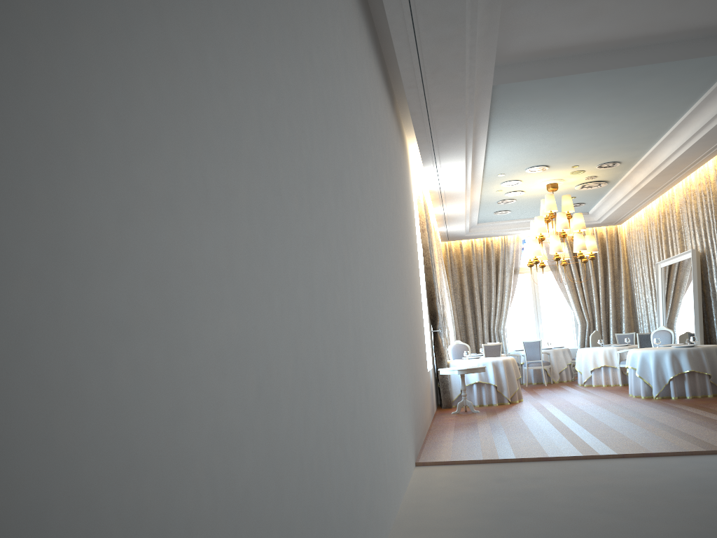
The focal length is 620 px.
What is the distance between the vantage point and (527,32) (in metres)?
6.87

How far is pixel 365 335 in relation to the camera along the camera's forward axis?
4032 millimetres

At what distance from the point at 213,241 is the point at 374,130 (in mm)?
4178

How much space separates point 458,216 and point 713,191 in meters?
5.17

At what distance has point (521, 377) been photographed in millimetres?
15791

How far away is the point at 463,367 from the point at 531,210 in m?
6.30

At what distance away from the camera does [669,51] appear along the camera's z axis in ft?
24.1

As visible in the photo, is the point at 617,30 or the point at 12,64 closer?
the point at 12,64

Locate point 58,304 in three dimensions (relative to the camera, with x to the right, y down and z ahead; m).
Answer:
(-0.48, 0.06, 0.99)

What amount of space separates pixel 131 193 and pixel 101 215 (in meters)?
0.13

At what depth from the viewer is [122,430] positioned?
1.13m

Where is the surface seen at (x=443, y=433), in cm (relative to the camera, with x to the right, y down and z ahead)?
(116, 224, 845)

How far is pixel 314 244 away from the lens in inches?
111

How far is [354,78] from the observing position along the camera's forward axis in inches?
181

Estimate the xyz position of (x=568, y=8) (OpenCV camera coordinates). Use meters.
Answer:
(2.17, -2.69, 6.43)

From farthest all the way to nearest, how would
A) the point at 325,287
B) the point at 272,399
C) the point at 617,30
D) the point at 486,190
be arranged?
the point at 486,190 > the point at 617,30 > the point at 325,287 > the point at 272,399

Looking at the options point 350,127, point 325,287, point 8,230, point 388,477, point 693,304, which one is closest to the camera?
point 8,230

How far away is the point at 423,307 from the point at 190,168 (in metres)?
10.1

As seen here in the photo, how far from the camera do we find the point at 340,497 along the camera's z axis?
9.40ft

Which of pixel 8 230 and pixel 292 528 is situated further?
pixel 292 528

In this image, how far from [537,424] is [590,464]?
2628 millimetres

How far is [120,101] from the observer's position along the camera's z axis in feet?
4.03
